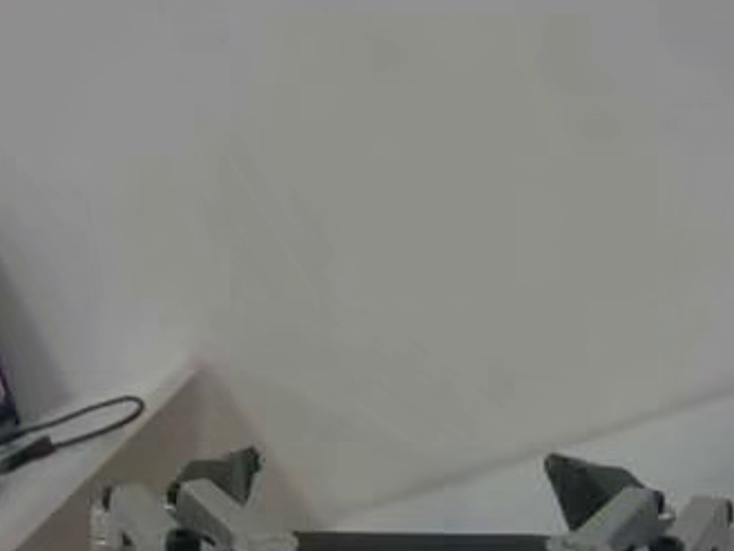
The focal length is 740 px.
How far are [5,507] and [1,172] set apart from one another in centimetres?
36.1

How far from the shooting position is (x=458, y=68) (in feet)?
2.02

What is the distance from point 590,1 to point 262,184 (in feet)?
1.04

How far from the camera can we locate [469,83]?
0.62m

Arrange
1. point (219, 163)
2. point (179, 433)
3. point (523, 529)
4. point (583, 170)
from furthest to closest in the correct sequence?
point (179, 433) > point (219, 163) > point (583, 170) > point (523, 529)

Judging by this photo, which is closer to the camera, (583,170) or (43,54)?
(583,170)

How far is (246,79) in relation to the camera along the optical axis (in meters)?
0.65

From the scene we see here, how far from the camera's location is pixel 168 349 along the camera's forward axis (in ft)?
2.35

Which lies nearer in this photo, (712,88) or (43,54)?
(712,88)

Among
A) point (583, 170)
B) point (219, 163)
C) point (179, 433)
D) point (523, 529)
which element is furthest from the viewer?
point (179, 433)

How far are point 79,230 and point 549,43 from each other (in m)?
0.46

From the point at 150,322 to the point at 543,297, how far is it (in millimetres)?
372

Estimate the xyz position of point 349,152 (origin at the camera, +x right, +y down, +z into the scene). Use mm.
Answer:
(-15, -107, 646)

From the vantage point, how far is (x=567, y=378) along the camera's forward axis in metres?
0.65

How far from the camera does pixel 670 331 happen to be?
628 mm

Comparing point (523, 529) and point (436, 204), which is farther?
point (436, 204)

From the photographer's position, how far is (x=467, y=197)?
63.5cm

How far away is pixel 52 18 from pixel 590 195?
50.6 centimetres

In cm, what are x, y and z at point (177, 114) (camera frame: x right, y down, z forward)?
(-17.1, -14.5, 66.8)

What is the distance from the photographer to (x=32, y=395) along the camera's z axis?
29.65 inches

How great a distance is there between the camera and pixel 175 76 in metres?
0.66

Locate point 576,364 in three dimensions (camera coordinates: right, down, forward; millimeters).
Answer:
(186, 79, 649)

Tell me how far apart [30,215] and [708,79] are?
0.62 m
